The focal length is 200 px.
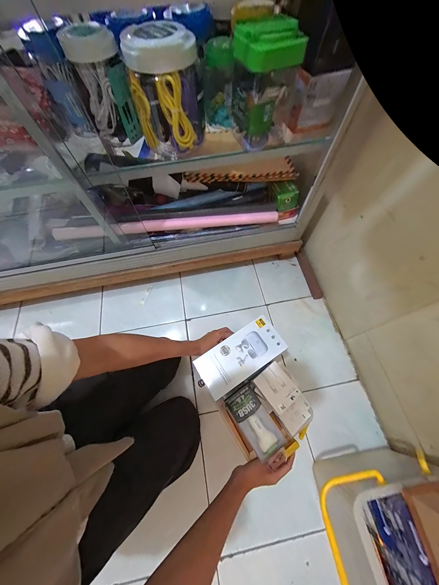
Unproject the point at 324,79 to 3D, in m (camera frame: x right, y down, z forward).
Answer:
(0.206, -0.418, 0.398)

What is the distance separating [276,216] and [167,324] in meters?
0.515

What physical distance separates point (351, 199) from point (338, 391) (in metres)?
0.559

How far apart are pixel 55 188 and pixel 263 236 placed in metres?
0.556

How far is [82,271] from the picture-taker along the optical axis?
639mm

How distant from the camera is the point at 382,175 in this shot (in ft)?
1.531

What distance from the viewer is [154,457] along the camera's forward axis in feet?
1.476

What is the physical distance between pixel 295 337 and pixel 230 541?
0.550 metres

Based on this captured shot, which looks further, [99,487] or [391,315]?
[391,315]

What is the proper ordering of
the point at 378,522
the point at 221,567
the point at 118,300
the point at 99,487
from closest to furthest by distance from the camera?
the point at 99,487 → the point at 378,522 → the point at 221,567 → the point at 118,300

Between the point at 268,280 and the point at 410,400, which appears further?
the point at 268,280

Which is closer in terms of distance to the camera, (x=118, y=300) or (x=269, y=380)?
(x=269, y=380)

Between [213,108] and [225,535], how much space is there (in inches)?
33.49

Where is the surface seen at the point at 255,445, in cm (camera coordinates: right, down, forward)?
(6.8, 29.3, 38.8)

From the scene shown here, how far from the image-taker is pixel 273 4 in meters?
0.384

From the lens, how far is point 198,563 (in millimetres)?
285

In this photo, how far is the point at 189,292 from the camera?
0.790 metres

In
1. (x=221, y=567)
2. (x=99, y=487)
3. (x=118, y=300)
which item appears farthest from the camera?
(x=118, y=300)

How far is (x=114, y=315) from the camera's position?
2.489ft

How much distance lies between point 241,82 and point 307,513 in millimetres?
988

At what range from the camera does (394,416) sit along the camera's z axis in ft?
1.776

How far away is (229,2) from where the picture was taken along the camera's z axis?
429mm

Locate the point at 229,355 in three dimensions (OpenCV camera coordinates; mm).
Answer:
(21, 130, 417)
